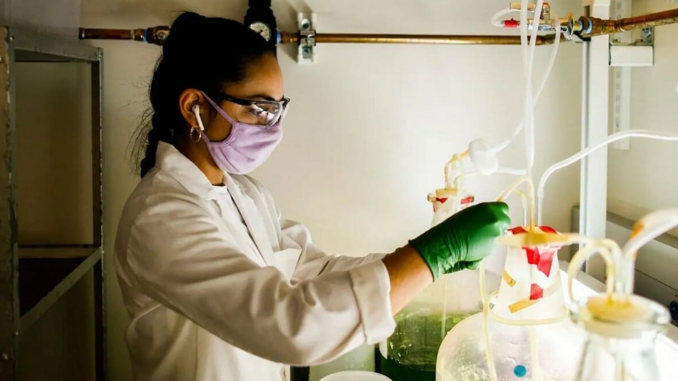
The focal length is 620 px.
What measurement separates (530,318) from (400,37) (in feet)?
3.18

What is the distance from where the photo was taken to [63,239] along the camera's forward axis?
175cm

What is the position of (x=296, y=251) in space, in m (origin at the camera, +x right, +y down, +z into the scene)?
(-0.11, 0.16, 1.61)

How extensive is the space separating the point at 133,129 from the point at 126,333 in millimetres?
647

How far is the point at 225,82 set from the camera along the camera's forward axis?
4.09 feet

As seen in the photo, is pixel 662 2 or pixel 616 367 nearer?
pixel 616 367

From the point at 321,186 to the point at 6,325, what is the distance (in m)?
0.88

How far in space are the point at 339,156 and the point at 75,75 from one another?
75cm

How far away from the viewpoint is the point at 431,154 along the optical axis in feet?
5.92

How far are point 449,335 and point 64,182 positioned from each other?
1174 millimetres

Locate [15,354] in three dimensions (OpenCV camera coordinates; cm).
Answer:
(-60, 30, 118)

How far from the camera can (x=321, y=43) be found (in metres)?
1.69

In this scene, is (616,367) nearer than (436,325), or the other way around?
(616,367)

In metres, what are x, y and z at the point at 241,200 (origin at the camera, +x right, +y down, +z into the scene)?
(-0.21, 0.02, 1.39)

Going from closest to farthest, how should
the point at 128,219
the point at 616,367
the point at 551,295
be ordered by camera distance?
the point at 616,367 < the point at 551,295 < the point at 128,219

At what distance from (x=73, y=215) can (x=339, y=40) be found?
0.87m

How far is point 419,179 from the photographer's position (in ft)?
5.94

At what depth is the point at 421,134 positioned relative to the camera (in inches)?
70.7

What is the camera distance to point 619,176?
5.73 feet

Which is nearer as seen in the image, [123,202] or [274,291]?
[274,291]

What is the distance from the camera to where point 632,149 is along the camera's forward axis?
66.1 inches

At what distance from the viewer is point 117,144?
5.70 feet

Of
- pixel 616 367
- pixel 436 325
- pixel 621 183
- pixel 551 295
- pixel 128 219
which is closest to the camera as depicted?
pixel 616 367
